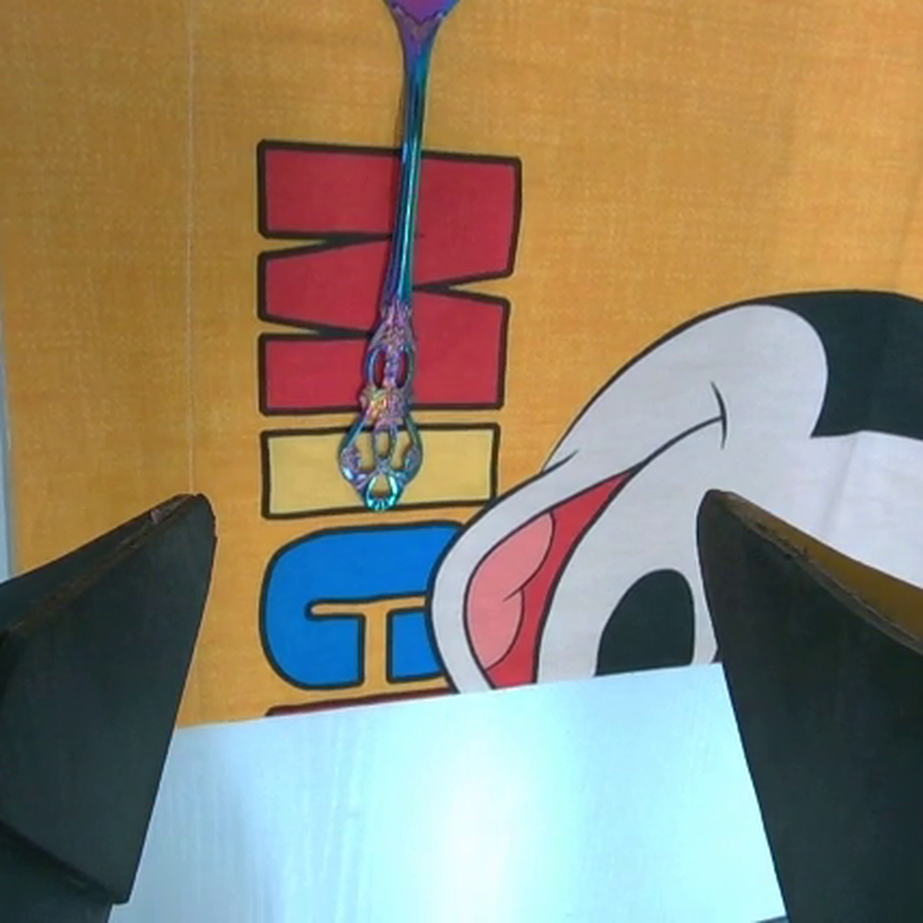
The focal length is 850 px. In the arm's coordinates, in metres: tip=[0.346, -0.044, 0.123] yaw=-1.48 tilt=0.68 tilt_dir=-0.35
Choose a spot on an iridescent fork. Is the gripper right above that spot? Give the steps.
Iridescent fork: pixel (404, 212)
Spot straight below the gripper: (342, 385)
Gap right in the picture: about 0.018 m
Gap up in the picture: about 0.049 m
Picture right, in the arm's axes = (cos(yaw), sin(yaw)) = (cos(-1.48), sin(-1.48)) = (0.091, -0.996)
Picture up, in the arm's axes = (-sin(yaw), cos(yaw)) = (0.996, 0.091)
Move = gap right * picture right + gap up * picture up = 0.018 * (0.091, -0.996) + 0.049 * (0.996, 0.091) = (0.050, -0.013) m
New position = tip + move = (0.346, -0.044) + (0.050, -0.013) = (0.396, -0.057) m
Distance to move = sqrt(0.050^2 + (-0.013)^2) = 0.052 m
Lined up (within 0.02 m)? 0.052 >= 0.02, so no
